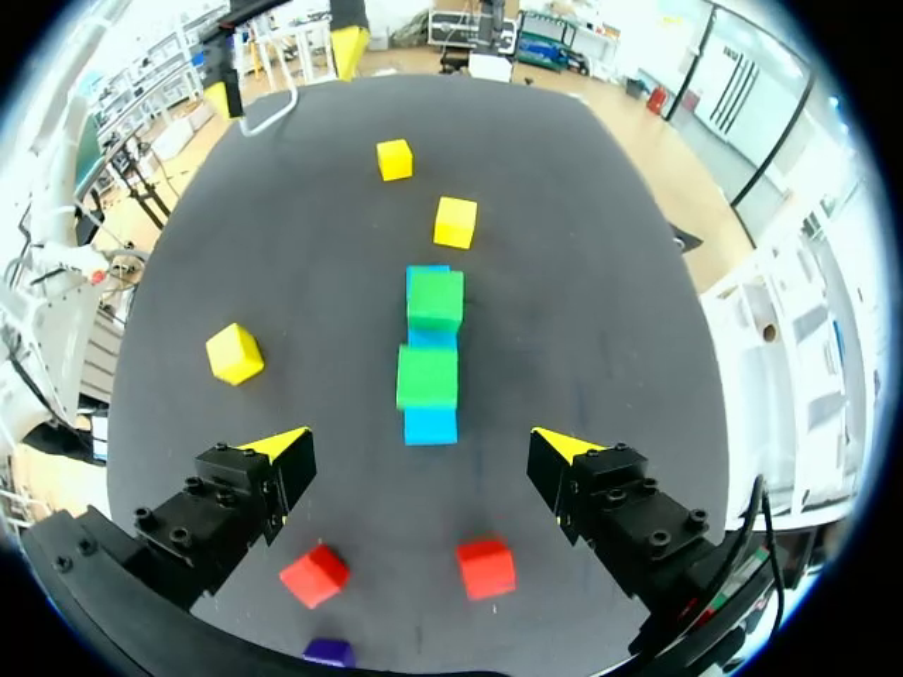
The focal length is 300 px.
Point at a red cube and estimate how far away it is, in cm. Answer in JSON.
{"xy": [484, 560], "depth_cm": 13.5}
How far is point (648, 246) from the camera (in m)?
0.271
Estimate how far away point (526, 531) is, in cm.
16.7
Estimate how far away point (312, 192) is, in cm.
27.3
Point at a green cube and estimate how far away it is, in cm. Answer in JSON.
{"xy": [428, 370], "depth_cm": 14.9}
